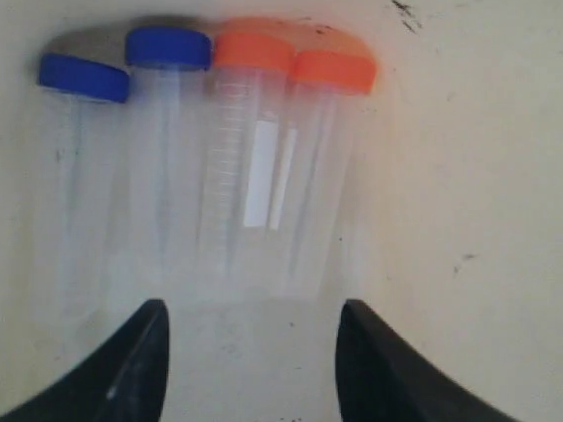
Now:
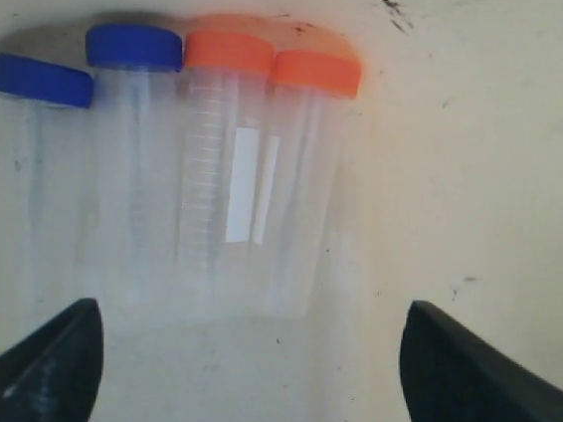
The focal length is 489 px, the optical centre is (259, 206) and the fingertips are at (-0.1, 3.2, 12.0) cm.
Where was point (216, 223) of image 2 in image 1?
[236, 209]
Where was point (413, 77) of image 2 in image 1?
[423, 73]
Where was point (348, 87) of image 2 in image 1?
[363, 84]
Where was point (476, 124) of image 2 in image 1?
[478, 116]
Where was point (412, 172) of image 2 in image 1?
[420, 162]
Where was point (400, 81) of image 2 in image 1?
[411, 77]
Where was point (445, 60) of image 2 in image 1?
[451, 56]
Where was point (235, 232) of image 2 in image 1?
[252, 217]
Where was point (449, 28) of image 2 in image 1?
[454, 27]
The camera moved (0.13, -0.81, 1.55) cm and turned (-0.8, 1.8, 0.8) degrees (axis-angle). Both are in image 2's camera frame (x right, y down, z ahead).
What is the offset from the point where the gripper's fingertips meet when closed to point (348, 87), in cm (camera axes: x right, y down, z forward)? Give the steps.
Same point in image 1: (363, 84)
Lens distortion: small, but the parallax is too slight for a reliable depth
Depth ≈ 19.3 cm
Right of the camera = (x - centre x) × depth / focal length = (348 - 259) × 19.3 / 489 = 3.5 cm
Down from the camera = (y - centre y) × depth / focal length = (87 - 206) × 19.3 / 489 = -4.7 cm
From the fingertips = (right, down, depth) - fingertips = (3.5, -4.7, 19.3) - (-0.1, 3.2, 12.0) = (3.6, -7.9, 7.3) cm
Would closing now pinch that exact spot? no
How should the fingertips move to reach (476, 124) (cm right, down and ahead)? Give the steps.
Same point in image 1: (478, 116)
Lens distortion: small
Corrected for the turn = (478, 116) rotated by (0.8, -1.8, -0.8) degrees = (459, 107)
Disparity in x = 459 - 476 = -17 px
Pixels from centre = 459 - 259 = 200 px
Depth = (focal length × move right - pixels from centre × move ahead) / disparity = (489 × 0.13 - 200 × 1.55) / (-17) = (63.57 - 310) / (-17) = -246.43 / (-17) = 14.5 cm
Right of the camera = (x - centre x) × depth / focal length = (476 - 259) × 14.5 / 489 = 6.4 cm
Down from the camera = (y - centre y) × depth / focal length = (124 - 206) × 14.5 / 489 = -2.4 cm
From the fingertips = (right, down, depth) - fingertips = (6.4, -2.4, 14.5) - (-0.1, 3.2, 12.0) = (6.5, -5.6, 2.5) cm
Would closing now pinch that exact spot? no
